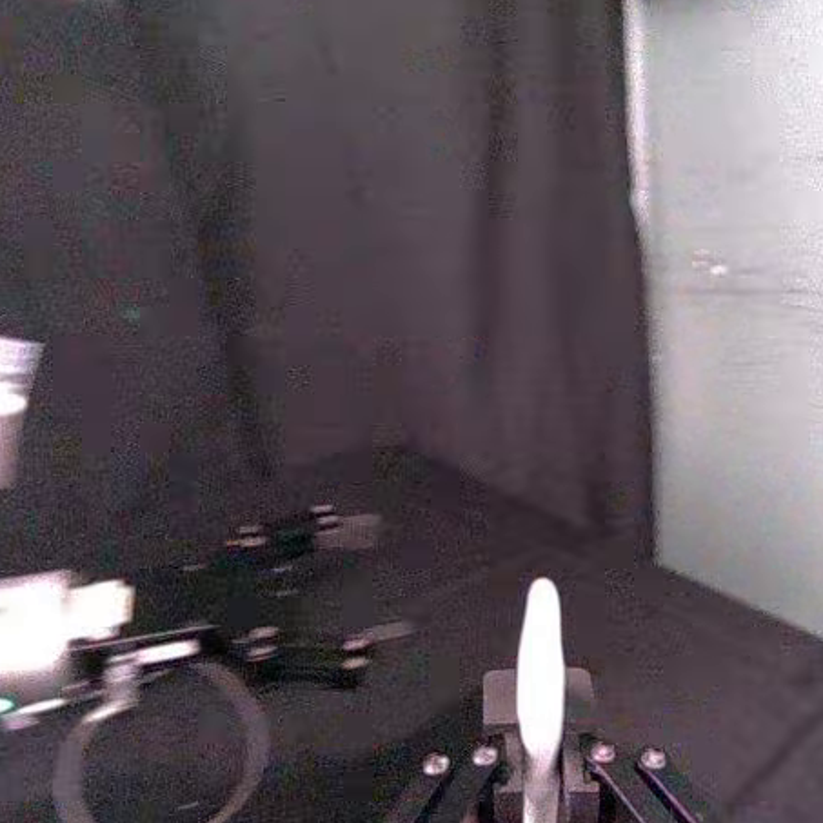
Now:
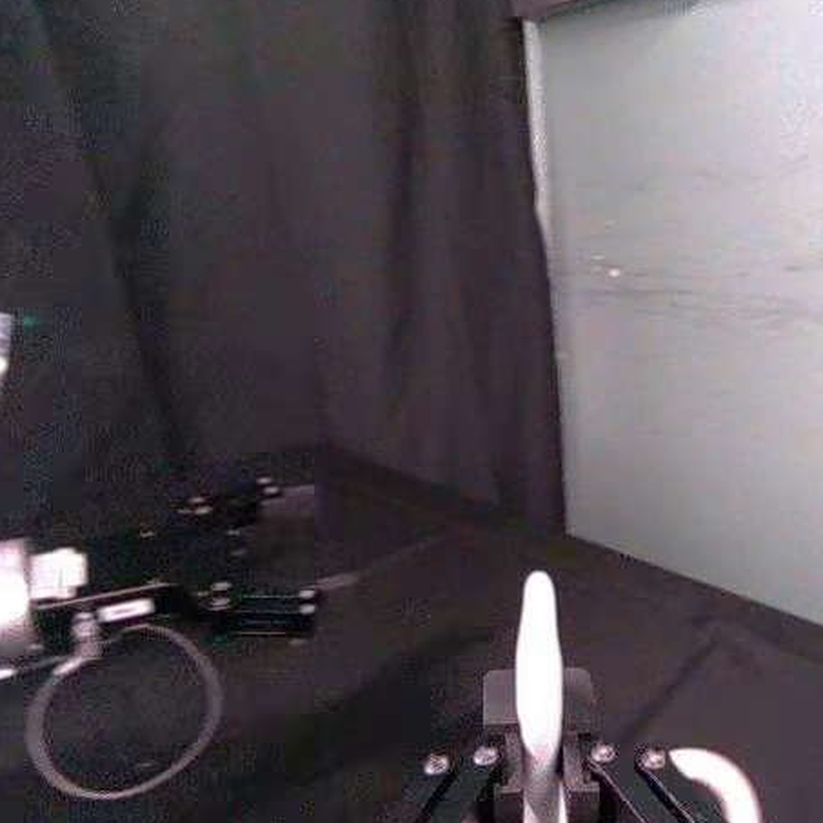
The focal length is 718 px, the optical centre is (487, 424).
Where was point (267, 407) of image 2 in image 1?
[348, 407]
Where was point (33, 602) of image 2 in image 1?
[70, 642]
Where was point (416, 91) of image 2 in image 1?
[507, 75]
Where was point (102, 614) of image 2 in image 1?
[142, 656]
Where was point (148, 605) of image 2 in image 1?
[189, 648]
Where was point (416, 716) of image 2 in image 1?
hidden
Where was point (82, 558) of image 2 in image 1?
[130, 591]
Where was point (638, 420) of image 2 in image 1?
[740, 430]
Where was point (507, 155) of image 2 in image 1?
[603, 141]
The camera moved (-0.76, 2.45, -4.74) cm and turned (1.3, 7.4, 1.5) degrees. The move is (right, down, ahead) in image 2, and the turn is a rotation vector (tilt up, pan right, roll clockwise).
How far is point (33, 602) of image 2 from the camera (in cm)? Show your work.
Same point in image 1: (70, 642)
Lens distortion: small
With the camera's turn undone = (70, 642) rotated by (-1.3, -7.4, -1.5) degrees = (-62, 694)
Disparity in x = -62 - 33 = -95 px
Pixels from centre = -62 - 487 = -549 px
Depth = (focal length * move right - pixels from centre * move ahead) / disparity = (718 * (-0.76) - (-549) * (-4.74)) / (-95) = (-545.68 - 2602.26) / (-95) = -3147.94 / (-95) = 33.1 cm
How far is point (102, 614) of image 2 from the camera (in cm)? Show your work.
Same point in image 1: (142, 656)
Lens distortion: small
With the camera's turn undone = (142, 656) rotated by (-1.3, -7.4, -1.5) degrees = (23, 703)
Disparity in y = 703 - 614 = 89 px
Pixels from centre = 703 - 424 = 279 px
Depth = (focal length * move down - pixels from centre * move ahead) / disparity = (718 * 2.45 - 279 * (-4.74)) / 89 = (1759.1 - (-1322.46)) / 89 = 3081.56 / 89 = 34.6 cm
